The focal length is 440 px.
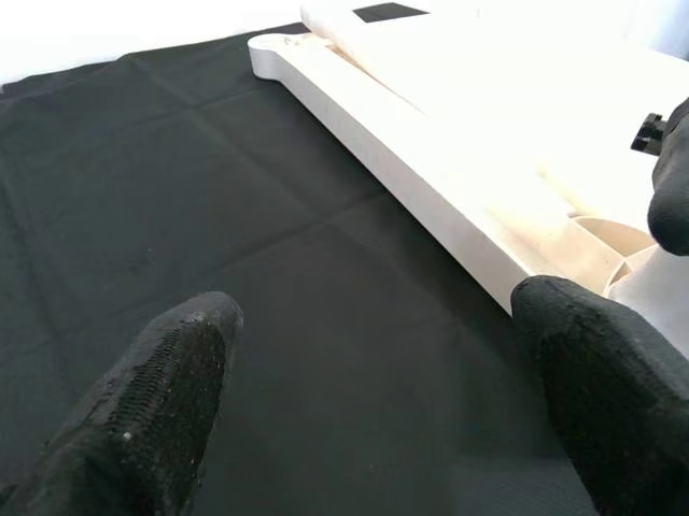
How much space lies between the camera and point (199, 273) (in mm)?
266

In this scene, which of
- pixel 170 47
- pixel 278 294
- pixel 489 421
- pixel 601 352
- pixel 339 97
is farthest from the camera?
pixel 170 47

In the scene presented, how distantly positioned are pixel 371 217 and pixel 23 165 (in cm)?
27.6

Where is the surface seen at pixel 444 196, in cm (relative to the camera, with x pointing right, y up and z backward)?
(6.0, 3.6, -27.1)

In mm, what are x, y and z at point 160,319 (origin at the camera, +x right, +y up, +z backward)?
(-33, -12, -79)

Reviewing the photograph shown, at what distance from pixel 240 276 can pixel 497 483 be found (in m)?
0.17

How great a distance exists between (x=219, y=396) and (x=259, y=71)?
42.5 centimetres

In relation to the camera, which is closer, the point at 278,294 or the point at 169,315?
the point at 169,315

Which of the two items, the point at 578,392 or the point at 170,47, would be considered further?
the point at 170,47

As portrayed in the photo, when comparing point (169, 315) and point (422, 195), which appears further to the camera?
point (422, 195)

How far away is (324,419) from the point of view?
0.20 m

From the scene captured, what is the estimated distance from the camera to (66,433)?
0.06m

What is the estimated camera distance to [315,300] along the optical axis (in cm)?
25.4

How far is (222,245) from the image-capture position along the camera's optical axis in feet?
0.93

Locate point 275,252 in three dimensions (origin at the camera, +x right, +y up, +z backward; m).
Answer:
(-0.045, 0.002, -0.281)

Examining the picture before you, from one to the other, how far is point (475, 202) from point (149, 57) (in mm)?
428

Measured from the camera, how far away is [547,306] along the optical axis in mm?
84

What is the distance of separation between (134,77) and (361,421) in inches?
17.15

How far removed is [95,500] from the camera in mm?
54

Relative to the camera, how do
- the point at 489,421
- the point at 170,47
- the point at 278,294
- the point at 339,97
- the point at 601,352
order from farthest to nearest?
the point at 170,47 > the point at 339,97 > the point at 278,294 > the point at 489,421 > the point at 601,352

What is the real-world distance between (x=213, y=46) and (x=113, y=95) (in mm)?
154

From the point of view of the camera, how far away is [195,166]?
348mm

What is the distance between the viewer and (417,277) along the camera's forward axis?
0.27 m
